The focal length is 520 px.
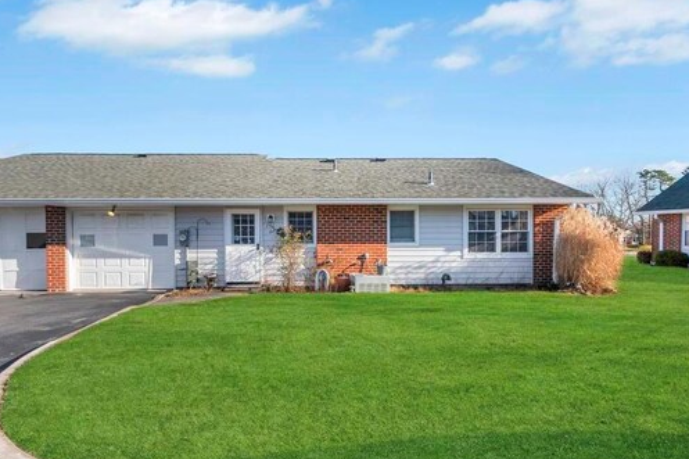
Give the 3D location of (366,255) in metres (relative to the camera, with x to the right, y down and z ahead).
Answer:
(0.64, 0.78, 15.25)

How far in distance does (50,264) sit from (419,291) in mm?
10367

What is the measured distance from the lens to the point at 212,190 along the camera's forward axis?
1500 centimetres

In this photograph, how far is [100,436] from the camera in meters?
4.03

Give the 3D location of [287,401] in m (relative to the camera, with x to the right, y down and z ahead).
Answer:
(-0.54, 1.62, 4.86)

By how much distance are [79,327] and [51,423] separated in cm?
517

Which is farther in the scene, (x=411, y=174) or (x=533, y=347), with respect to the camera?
(x=411, y=174)

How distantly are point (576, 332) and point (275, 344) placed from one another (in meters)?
4.69

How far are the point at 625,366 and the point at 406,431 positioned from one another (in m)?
3.41

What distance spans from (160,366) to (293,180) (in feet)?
35.1

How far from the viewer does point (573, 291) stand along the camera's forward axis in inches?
551

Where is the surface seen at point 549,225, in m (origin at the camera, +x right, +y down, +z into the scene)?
(6.05, -0.11, 15.66)

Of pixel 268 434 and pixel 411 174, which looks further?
pixel 411 174

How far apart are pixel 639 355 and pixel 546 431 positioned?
3289 millimetres

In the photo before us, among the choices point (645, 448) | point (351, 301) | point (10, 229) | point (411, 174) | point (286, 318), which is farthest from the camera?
point (411, 174)

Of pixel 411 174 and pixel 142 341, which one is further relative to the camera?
pixel 411 174

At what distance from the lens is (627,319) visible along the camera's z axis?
9.40m

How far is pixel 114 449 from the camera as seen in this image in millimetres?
3781

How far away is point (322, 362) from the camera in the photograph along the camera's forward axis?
626 centimetres

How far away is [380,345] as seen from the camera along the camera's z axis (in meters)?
7.22

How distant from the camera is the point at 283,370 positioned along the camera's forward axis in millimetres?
5885

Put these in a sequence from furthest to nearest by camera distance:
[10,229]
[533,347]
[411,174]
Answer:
[411,174] → [10,229] → [533,347]

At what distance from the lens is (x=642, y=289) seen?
14.5 meters
